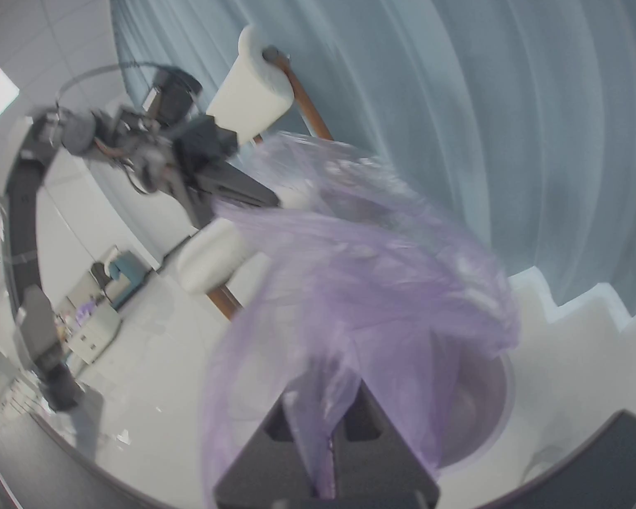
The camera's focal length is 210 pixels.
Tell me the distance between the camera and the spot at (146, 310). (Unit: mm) 1835 mm.
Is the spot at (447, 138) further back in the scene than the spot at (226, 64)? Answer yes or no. No.
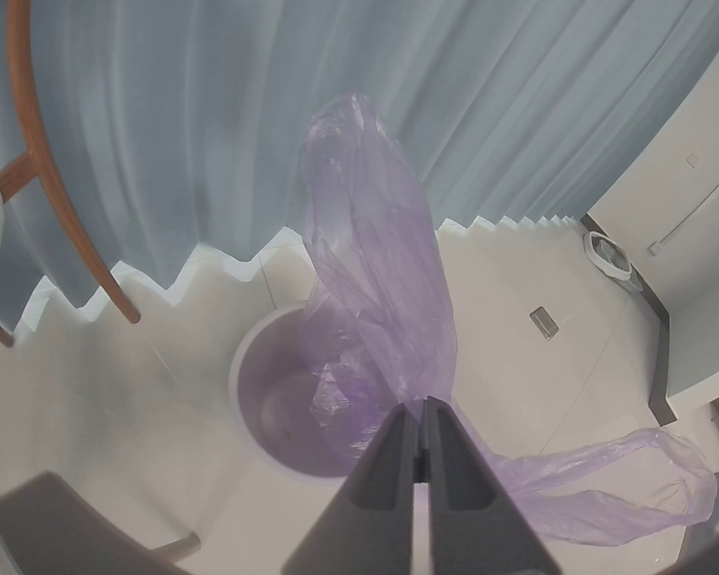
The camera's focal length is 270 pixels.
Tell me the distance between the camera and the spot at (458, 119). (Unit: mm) 486 mm.
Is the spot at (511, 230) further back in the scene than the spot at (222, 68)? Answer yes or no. Yes.
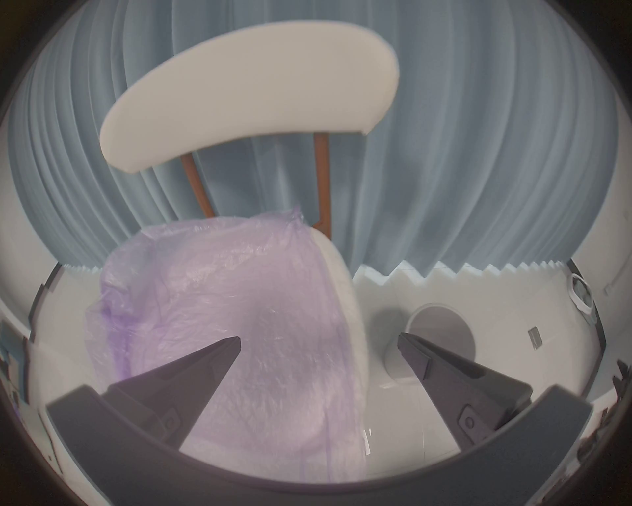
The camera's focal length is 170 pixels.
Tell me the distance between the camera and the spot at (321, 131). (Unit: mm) 217 mm.
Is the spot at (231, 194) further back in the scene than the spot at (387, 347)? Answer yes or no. No.
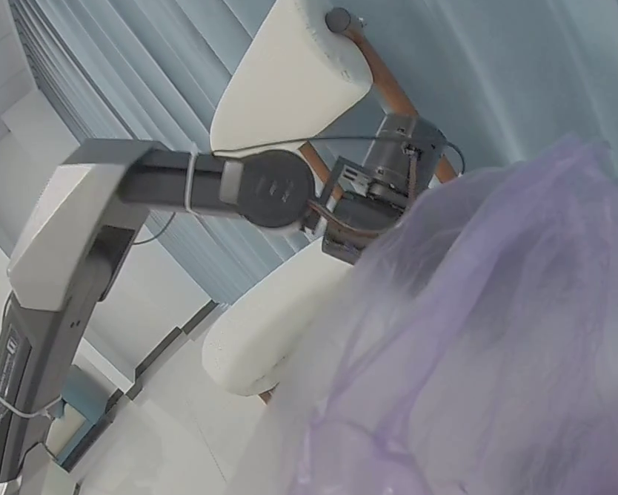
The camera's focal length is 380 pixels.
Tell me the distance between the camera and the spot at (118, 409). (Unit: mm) 2979 mm.
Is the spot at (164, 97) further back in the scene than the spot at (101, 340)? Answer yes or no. No.
